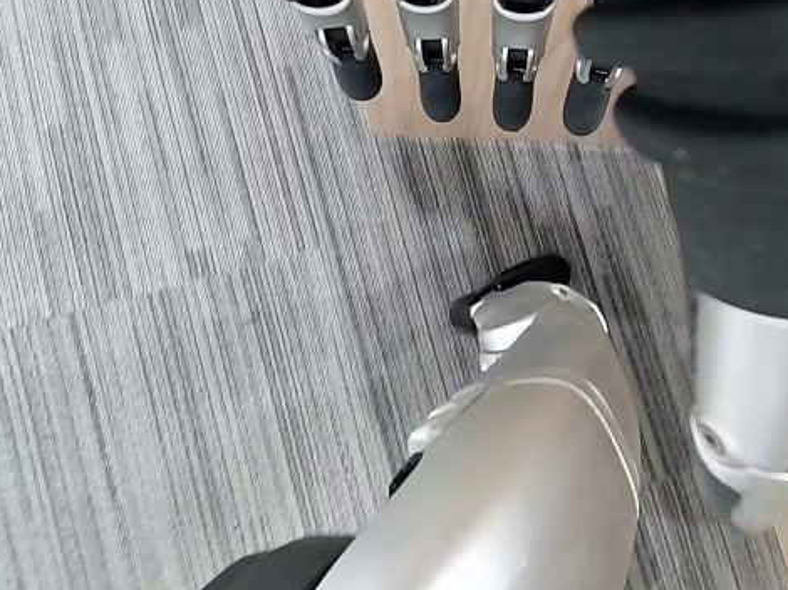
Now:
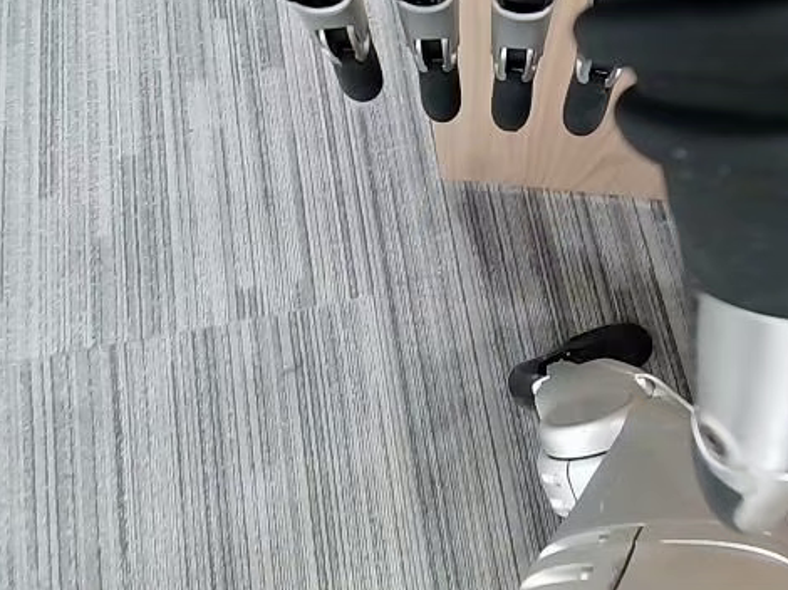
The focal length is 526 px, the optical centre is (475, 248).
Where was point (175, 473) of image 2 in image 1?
[151, 422]
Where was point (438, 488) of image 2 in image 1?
[394, 409]
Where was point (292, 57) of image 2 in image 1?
[211, 13]
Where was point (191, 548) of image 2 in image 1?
[177, 485]
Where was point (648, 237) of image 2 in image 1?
[565, 176]
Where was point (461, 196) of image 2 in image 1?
[395, 148]
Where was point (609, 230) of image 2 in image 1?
[531, 172]
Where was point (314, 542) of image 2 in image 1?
[288, 466]
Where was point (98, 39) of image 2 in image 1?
[1, 3]
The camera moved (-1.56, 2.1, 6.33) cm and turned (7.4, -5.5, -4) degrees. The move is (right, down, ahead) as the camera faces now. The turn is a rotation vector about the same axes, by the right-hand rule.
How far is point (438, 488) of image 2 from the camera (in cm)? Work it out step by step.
Same point in image 1: (394, 409)
Lens distortion: small
With the camera's turn undone = (394, 409) rotated by (-7.4, 5.5, 4) degrees = (429, 480)
Parallax in x = 429 - 438 = -9 px, too small to triangulate
Depth by eye: about 60.9 cm
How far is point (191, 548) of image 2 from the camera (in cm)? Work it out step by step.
Same point in image 1: (177, 485)
Lens distortion: small
With the camera's turn undone = (177, 485) rotated by (-7.4, 5.5, 4) degrees = (206, 537)
Parallax in x = 206 - 191 = 15 px
Pixels from centre = 206 - 475 = -269 px
Depth = (focal length * move right - pixels from centre * move ahead) / parallax = (526 * (-1.56) - (-269) * 6.33) / 15 = (-820.56 - (-1702.77)) / 15 = 882.21 / 15 = 58.8 cm
